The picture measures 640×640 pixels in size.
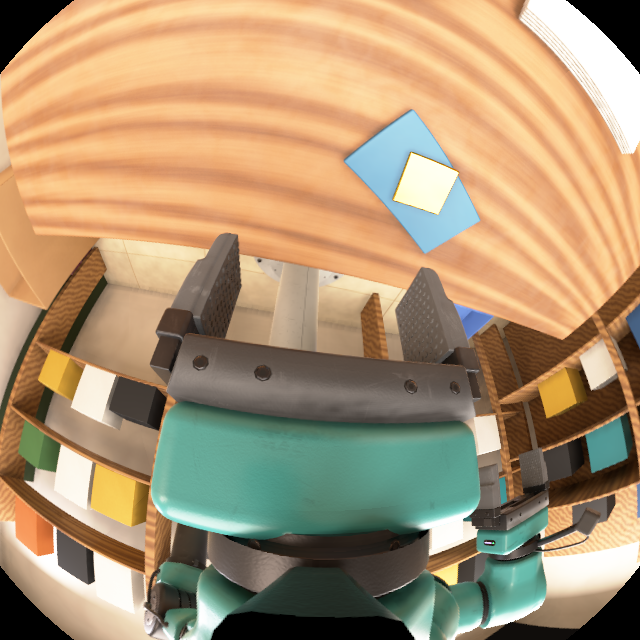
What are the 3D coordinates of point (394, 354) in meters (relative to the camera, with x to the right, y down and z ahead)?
(0.546, 0.253, 1.714)

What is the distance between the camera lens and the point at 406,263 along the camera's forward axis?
0.314 m

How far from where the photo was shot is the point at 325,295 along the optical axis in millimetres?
1513

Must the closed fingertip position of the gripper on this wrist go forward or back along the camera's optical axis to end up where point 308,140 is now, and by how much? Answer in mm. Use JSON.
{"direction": "forward", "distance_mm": 63}

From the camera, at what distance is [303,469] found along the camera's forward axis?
0.160 ft

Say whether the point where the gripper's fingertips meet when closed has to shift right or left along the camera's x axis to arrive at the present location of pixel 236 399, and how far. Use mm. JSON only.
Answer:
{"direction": "left", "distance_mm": 25}

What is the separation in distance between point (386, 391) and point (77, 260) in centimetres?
167.7

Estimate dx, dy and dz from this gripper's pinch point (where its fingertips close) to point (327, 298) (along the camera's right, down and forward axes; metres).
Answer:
(0.044, -0.112, 1.405)

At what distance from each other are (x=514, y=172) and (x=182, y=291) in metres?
0.339

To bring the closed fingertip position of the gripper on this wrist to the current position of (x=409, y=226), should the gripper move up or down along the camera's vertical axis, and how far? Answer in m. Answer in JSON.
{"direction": "up", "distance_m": 0.086}

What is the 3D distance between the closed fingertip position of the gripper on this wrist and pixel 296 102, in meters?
0.179

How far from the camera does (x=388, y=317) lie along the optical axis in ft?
5.484

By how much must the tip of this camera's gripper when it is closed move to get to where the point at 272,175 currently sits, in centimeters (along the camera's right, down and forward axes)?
(-5.4, -12.8, 9.3)

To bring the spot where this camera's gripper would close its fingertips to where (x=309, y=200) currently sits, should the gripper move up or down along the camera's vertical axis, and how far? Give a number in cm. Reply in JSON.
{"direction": "up", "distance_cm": 10.8}

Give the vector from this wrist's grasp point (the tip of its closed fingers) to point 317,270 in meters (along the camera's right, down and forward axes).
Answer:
(-0.015, -0.190, 0.911)

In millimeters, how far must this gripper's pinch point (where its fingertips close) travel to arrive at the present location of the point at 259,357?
76

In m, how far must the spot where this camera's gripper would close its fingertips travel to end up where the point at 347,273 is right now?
0.212

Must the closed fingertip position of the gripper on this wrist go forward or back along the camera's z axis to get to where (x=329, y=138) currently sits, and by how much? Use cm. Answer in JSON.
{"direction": "forward", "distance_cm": 6.1}

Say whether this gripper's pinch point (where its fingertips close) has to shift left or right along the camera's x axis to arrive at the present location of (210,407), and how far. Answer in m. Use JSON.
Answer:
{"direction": "left", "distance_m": 0.032}

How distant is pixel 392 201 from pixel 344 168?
63 mm
